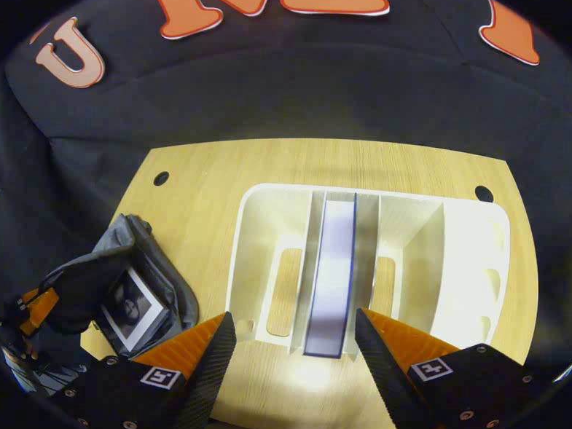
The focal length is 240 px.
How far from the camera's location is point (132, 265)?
0.43 metres

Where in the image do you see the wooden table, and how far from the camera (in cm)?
(298,162), 54.7 cm

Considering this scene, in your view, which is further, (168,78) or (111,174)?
(111,174)

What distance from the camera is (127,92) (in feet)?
1.29

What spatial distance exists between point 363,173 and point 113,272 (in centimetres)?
59.7

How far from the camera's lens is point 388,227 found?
12.74 inches

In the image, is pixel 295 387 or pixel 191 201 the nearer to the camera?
pixel 295 387

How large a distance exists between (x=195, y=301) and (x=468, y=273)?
45.8 centimetres

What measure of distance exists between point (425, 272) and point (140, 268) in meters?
0.53

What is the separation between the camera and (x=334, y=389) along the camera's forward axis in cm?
27.6

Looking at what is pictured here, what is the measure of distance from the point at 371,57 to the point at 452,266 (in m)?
0.37

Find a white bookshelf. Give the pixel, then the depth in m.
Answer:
[473, 261], 0.211 m

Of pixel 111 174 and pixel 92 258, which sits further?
pixel 111 174

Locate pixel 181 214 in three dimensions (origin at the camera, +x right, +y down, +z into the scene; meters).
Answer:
(-0.254, -0.002, 0.534)

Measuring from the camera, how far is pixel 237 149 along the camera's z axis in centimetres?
61.1

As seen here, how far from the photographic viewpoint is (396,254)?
38.3cm

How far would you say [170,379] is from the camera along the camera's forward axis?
58 mm

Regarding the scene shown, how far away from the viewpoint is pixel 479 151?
1.430ft

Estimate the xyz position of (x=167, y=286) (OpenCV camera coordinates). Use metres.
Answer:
(-0.229, 0.157, 0.395)
